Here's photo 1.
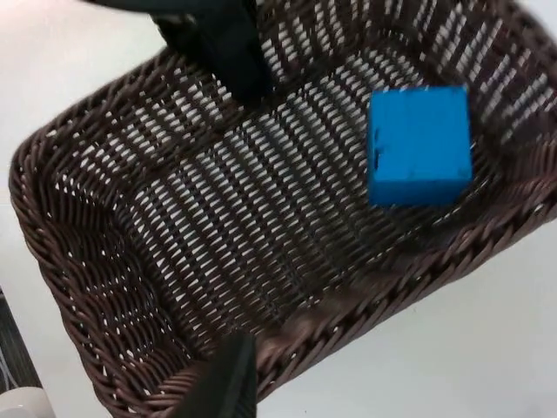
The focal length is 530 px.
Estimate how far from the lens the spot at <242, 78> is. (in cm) around 33.6 cm
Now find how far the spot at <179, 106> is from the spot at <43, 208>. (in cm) around 11.8 cm
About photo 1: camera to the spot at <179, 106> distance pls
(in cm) around 38.6 cm
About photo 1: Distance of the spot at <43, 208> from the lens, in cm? around 33.7 cm
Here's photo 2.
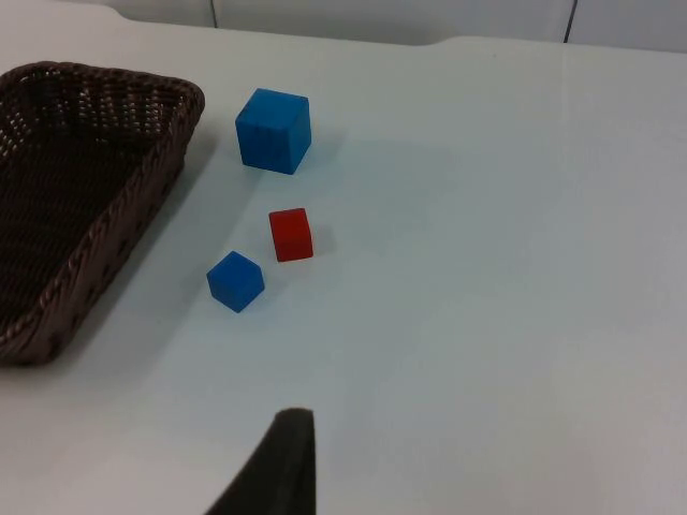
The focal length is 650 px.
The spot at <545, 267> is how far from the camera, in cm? around 50.9 cm
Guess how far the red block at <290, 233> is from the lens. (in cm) around 50.5 cm
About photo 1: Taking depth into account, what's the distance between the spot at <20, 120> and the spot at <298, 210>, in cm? around 29.6 cm
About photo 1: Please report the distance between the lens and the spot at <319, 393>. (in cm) around 40.8 cm
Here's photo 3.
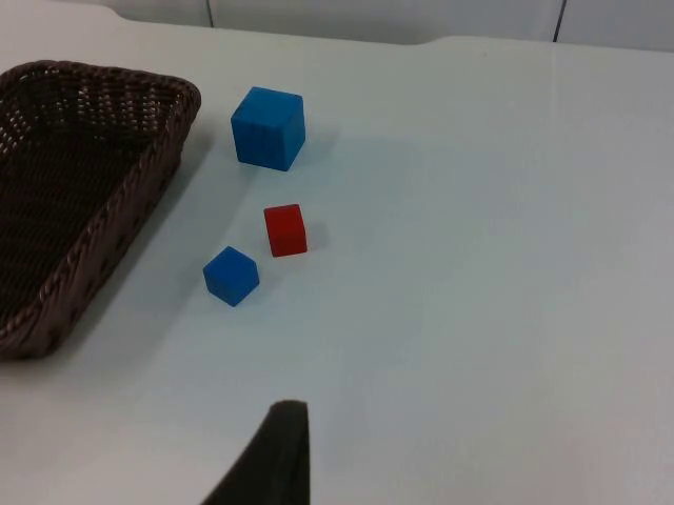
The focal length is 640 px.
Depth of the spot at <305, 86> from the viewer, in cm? around 68.2 cm
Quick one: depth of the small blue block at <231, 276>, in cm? around 47.7 cm
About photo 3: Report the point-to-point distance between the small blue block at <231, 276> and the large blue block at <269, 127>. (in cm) around 15.4 cm
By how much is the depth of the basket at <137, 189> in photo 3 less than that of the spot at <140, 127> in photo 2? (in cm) 9.3 cm
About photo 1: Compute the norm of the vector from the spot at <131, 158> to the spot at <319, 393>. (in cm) around 23.0 cm
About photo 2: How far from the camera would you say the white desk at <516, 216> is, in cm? around 54.7 cm
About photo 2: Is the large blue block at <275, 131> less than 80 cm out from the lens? yes
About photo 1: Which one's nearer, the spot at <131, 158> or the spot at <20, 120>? the spot at <131, 158>
